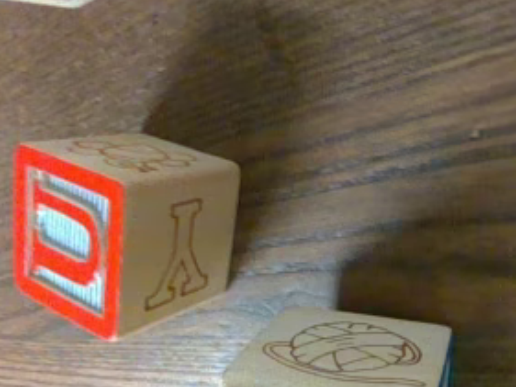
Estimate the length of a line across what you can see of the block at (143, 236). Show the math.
Real span ≈ 4.1 cm
Endpoints: (15, 236), (232, 236)
Apparent span = 232 - 15 = 217 px
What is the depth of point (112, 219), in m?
0.10
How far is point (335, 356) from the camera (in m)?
0.09
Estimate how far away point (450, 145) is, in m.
0.10
